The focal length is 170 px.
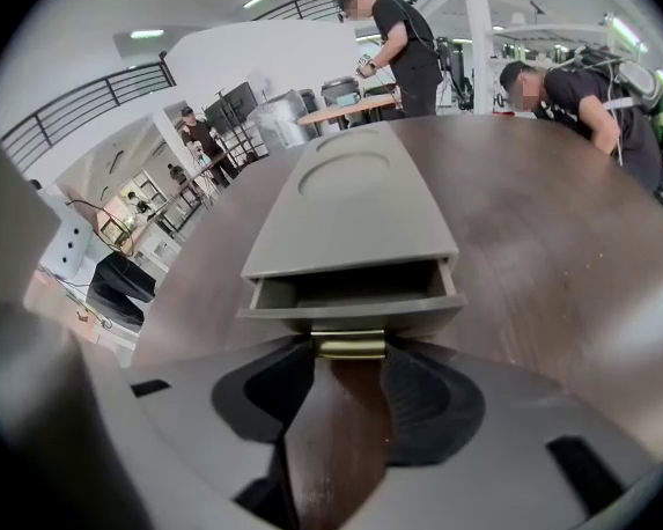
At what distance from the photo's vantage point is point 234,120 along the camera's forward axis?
2741 mm

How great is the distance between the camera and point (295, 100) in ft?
5.636

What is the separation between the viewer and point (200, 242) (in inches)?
12.78

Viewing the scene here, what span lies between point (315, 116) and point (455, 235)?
1.661m

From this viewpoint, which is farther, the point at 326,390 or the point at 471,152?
the point at 471,152

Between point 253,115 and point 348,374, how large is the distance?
113.29 inches

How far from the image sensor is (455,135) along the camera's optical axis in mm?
262

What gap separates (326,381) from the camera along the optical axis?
0.389ft

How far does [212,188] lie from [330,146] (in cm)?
484.1

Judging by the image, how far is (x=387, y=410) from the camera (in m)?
0.095

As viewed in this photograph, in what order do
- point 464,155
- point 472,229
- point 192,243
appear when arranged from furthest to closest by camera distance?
point 192,243 > point 464,155 > point 472,229

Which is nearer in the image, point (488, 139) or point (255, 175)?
point (488, 139)

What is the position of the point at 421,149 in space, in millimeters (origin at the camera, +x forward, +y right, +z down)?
(260, 164, -213)

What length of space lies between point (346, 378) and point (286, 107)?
8.720 feet

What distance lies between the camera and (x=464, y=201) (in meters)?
0.164

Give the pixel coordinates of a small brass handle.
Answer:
[346, 344]

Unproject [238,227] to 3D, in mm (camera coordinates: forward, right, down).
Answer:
(297, -169, -66)

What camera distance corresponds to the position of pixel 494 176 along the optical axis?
6.67 inches
